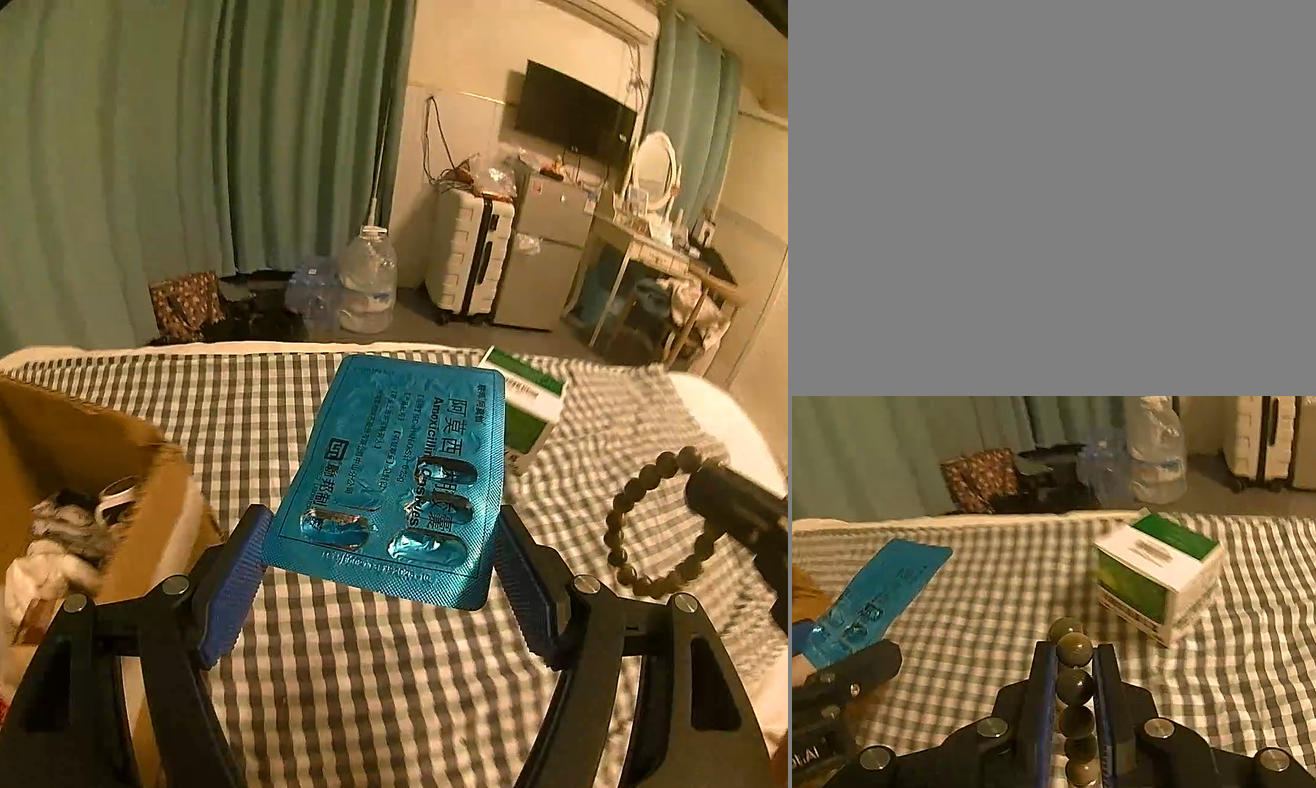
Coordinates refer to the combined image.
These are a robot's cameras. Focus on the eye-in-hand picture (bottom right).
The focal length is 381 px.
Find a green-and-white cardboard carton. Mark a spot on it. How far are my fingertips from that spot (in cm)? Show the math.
Where the fingertips would meet: at (1076, 660), depth ≈ 12.9 cm
Green-and-white cardboard carton: at (1157, 574), depth ≈ 29.0 cm
Ahead = object depth − fingertip depth = 29.0 − 12.9 = 16.1 cm
Right of the fingertips ≈ 6.4 cm
Down from the fingertips ≈ -2.2 cm
Distance = √(ahead² + right² + down²) = √(16.1² + 6.4² + (-2.2)²) = 17.5 cm
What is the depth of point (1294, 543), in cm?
39.2
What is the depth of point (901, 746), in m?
0.283
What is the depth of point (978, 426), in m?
1.714
